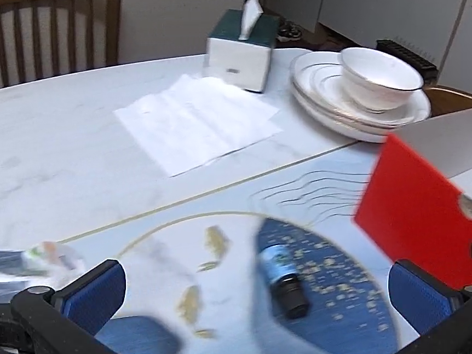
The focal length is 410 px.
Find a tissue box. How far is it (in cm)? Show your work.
Pixel: (236, 61)
Edge pixels: (208, 41), (271, 55)
Size in the image = √((271 - 208)² + (55 - 41)²) = 65 px
Physical size ≈ 8.8 cm
Distance = focal length · physical size / size in the image = 410 · 8.8 / 65 = 55.5 cm
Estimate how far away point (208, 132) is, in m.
0.479
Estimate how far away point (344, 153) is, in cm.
49.7
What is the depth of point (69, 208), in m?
0.356
